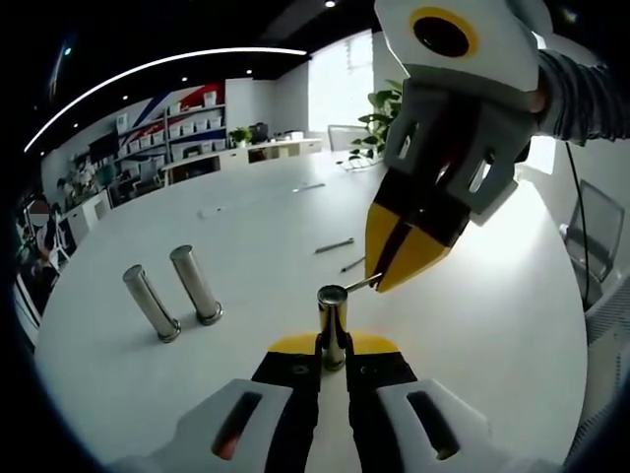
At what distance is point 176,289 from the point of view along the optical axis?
176 mm

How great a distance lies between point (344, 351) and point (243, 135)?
3.306m

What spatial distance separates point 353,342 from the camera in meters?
0.092

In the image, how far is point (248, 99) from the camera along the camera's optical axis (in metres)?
4.055

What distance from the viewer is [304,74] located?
3.472 metres

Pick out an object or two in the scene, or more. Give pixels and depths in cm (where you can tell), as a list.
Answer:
- upright metal pin [332,317]: 9.4 cm
- thin cotter pin [360,285]

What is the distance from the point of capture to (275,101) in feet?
14.853

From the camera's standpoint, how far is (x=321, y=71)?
3.131 m

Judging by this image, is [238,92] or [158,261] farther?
[238,92]

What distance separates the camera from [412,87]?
0.307 ft

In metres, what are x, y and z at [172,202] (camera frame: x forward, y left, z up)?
(0.457, 0.436, 0.108)

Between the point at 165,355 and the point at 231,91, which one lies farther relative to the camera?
the point at 231,91

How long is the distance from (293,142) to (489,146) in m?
3.267

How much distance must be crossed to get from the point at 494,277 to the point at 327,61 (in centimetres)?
443.4

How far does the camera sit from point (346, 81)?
281.2 centimetres

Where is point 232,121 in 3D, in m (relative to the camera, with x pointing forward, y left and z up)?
(4.035, 2.306, 2.866)

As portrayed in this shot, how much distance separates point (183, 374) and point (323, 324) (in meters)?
0.114

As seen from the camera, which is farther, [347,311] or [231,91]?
[231,91]
